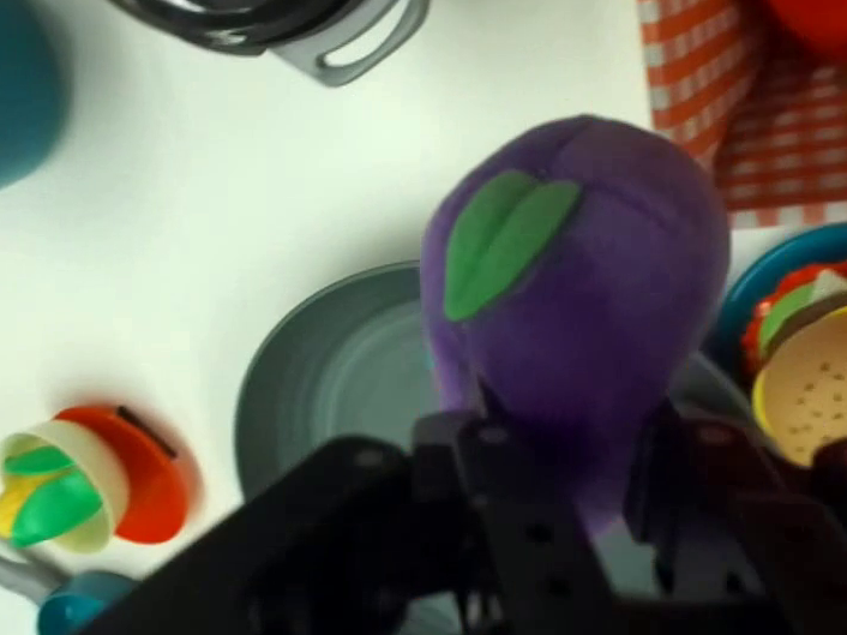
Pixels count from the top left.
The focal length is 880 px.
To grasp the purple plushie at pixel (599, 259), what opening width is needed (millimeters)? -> 45 millimeters
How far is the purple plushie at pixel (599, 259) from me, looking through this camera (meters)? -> 0.129 meters
